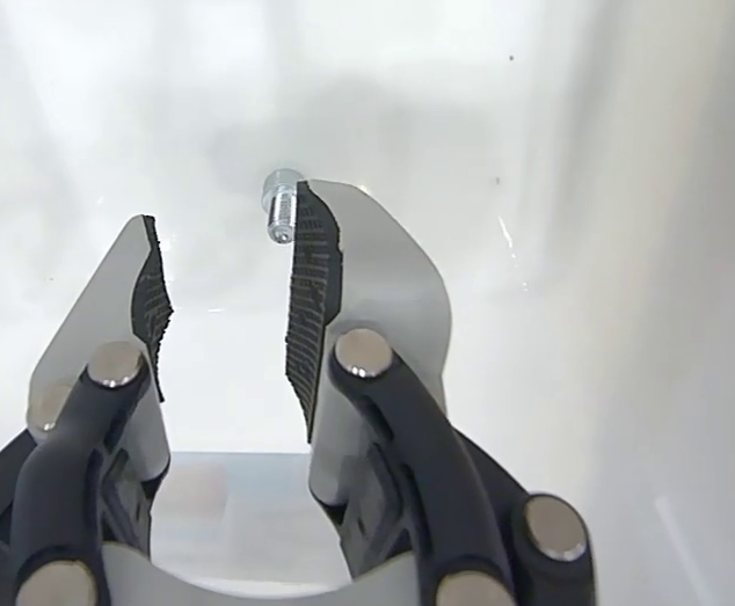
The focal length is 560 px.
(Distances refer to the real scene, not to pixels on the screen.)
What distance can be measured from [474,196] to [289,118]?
55 millimetres

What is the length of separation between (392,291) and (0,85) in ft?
0.377

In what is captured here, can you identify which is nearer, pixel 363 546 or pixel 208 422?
pixel 363 546

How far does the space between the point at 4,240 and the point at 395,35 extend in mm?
134

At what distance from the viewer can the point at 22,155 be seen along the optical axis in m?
0.140

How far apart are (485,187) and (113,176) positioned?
4.07 inches

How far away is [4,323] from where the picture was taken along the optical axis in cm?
18.6

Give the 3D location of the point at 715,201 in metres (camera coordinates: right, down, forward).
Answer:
(0.086, -0.025, 0.148)

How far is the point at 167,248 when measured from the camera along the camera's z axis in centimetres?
16.4

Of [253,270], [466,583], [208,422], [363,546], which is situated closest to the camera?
[466,583]

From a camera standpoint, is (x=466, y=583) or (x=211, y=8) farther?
(x=211, y=8)

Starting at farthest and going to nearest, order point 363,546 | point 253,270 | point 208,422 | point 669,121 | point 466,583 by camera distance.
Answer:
point 208,422 → point 253,270 → point 669,121 → point 363,546 → point 466,583

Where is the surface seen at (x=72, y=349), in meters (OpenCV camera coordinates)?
(-0.050, 0.008, 0.088)

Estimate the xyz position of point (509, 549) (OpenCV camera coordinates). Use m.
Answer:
(0.017, 0.030, 0.075)

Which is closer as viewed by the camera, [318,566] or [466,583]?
[466,583]

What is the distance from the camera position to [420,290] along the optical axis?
0.101 meters

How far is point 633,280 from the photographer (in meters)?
0.182

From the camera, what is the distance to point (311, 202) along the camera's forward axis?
11.7 cm

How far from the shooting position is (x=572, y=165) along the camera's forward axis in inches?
5.91

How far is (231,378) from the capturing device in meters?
0.208

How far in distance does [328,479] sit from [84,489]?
0.124 ft

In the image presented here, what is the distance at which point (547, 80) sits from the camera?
13.3 cm
